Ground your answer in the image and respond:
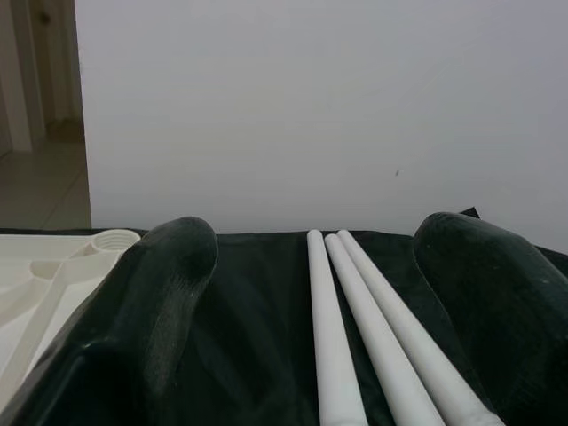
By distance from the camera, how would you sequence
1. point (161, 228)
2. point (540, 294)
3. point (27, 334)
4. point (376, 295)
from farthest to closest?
point (376, 295)
point (27, 334)
point (161, 228)
point (540, 294)

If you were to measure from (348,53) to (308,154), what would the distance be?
166 millimetres

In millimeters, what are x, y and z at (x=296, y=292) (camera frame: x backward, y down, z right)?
(-472, 104, 11)

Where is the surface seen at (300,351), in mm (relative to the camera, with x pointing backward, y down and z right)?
(-376, 145, 12)

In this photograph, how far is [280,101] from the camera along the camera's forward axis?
0.55m

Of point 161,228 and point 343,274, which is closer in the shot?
point 161,228

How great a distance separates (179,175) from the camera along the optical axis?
0.55 metres

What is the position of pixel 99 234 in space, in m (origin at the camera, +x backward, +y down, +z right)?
(-0.471, 0.030, -0.247)

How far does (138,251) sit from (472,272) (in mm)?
69

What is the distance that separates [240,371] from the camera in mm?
345

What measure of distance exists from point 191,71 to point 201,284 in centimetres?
47.3

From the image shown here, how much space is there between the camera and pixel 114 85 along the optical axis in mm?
479

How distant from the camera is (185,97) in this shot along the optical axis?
0.51m

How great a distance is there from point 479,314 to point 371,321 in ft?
1.18

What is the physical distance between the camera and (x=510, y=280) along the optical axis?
0.07 meters

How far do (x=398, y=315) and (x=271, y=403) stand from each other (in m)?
0.19

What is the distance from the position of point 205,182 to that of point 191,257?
500mm

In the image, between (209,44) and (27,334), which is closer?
(27,334)

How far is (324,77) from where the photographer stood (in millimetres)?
557

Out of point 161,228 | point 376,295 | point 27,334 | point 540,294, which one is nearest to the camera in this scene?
point 540,294

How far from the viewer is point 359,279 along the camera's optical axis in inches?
19.74

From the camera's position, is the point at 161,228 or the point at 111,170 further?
the point at 111,170

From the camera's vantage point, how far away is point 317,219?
655 mm
